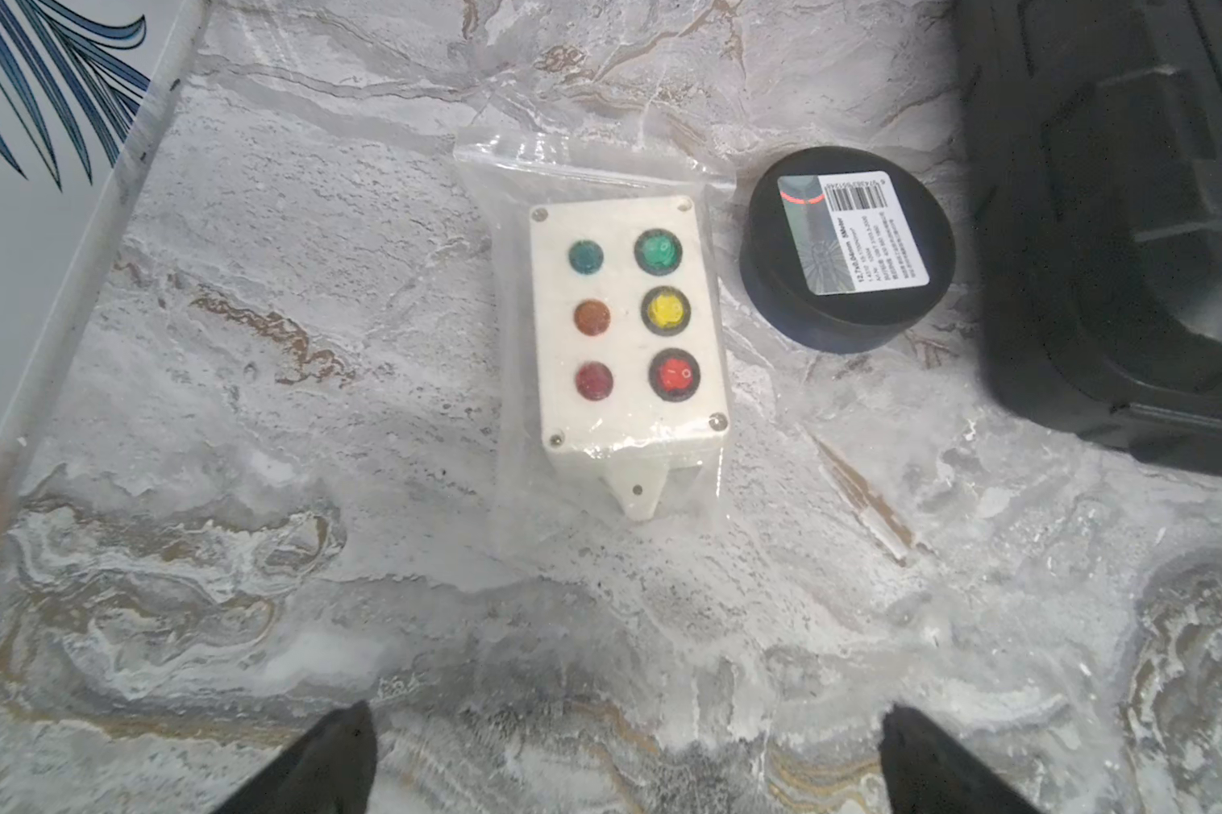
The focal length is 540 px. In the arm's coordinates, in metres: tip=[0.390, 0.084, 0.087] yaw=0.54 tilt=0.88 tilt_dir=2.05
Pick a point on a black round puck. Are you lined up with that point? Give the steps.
Black round puck: at (850, 242)
Spot straight below the gripper: (609, 717)
Error right in the picture ≈ 0.090 m
Error up in the picture ≈ 0.157 m
Picture right, in the arm's axes = (cos(yaw), sin(yaw)) = (cos(0.54), sin(0.54)) = (0.858, 0.514)
Picture up, in the arm's axes = (-sin(yaw), cos(yaw)) = (-0.514, 0.858)
Move = error right × picture right + error up × picture up = 0.090 × (0.858, 0.514) + 0.157 × (-0.514, 0.858) = (-0.003, 0.181) m
Target = tip + move = (0.390, 0.084) + (-0.003, 0.181) = (0.387, 0.265) m
Length of the move = √((-0.003)² + 0.181²) = 0.181 m
Lined up (within 0.02 m)? 0.181 ≥ 0.02, so no
